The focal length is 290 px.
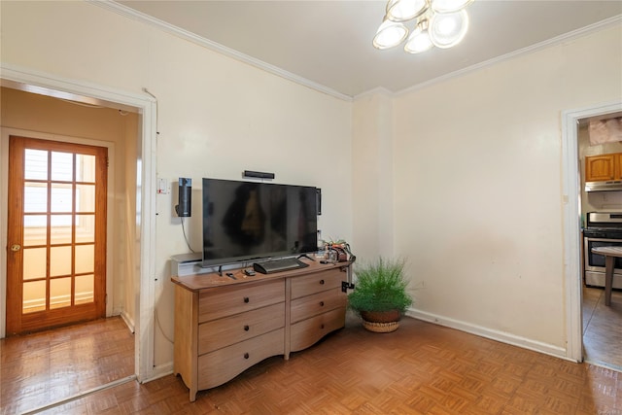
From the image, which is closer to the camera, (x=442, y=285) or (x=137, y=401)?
(x=137, y=401)

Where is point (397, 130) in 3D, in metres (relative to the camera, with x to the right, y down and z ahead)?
(1.13, -1.01, 3.84)

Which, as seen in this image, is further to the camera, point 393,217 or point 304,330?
point 393,217

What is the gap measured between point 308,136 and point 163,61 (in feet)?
5.46

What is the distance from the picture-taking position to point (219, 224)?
238 cm

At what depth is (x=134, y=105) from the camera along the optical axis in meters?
2.28

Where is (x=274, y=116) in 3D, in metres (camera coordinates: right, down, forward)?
(-0.40, -1.00, 3.20)

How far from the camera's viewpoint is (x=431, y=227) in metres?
3.49

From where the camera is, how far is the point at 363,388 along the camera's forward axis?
7.05 ft

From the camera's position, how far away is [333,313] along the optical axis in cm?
297

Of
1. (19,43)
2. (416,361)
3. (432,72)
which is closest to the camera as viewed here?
(19,43)

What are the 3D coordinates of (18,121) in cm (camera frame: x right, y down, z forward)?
(-307, -91, 307)

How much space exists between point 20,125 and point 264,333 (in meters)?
3.35

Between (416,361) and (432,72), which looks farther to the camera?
(432,72)

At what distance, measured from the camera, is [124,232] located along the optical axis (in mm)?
3670

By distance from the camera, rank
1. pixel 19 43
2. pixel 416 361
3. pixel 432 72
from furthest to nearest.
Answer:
pixel 432 72 > pixel 416 361 > pixel 19 43

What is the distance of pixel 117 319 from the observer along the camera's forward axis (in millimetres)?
3561

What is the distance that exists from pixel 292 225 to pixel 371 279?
110cm

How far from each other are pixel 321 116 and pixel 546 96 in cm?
227

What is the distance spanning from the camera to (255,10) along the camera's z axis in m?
2.27

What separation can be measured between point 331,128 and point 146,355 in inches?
121

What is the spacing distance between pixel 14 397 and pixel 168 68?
8.77 feet

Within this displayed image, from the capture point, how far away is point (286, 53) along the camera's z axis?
2.89 meters
